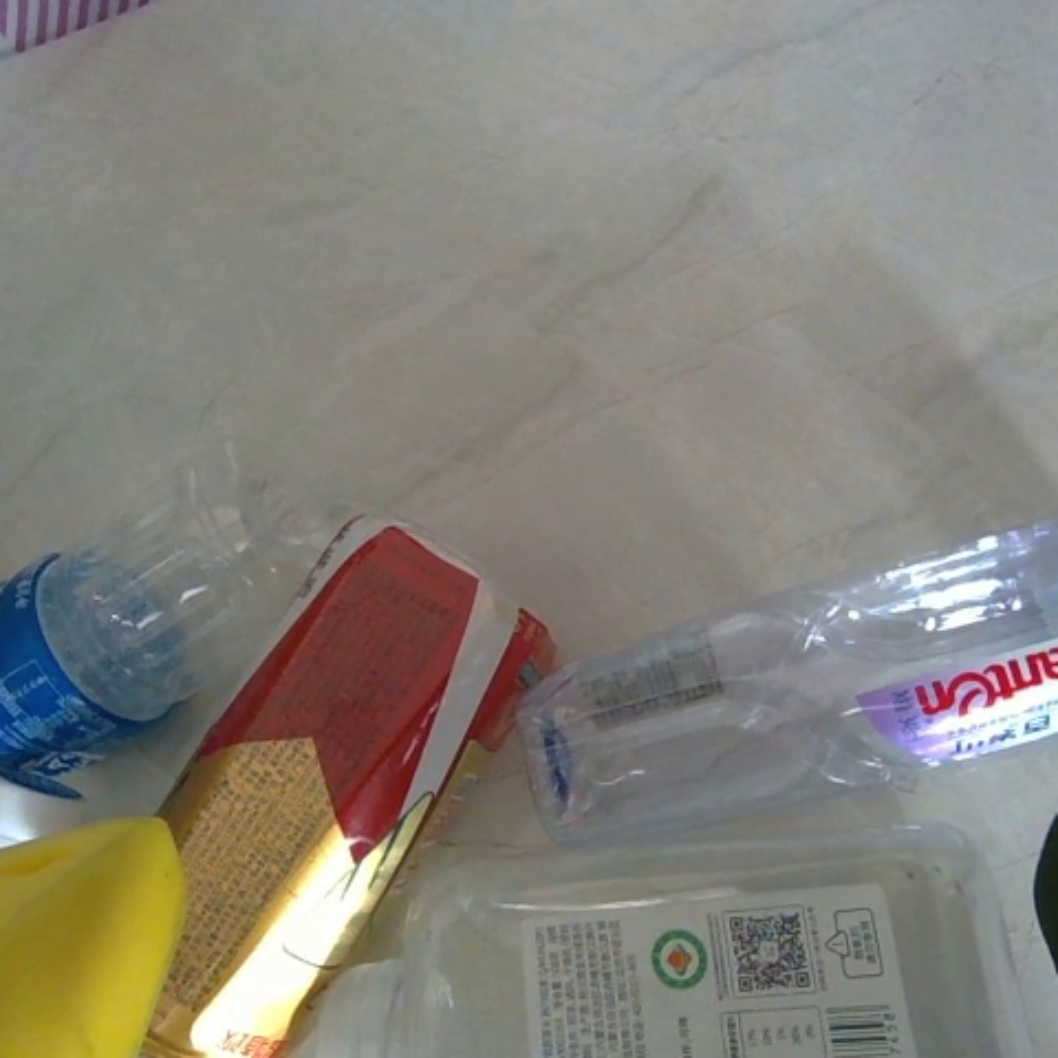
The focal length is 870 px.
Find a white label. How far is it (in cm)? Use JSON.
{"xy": [765, 975], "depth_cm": 19.0}
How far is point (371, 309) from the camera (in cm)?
34.9
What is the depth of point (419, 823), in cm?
22.6
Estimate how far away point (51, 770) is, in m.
0.265
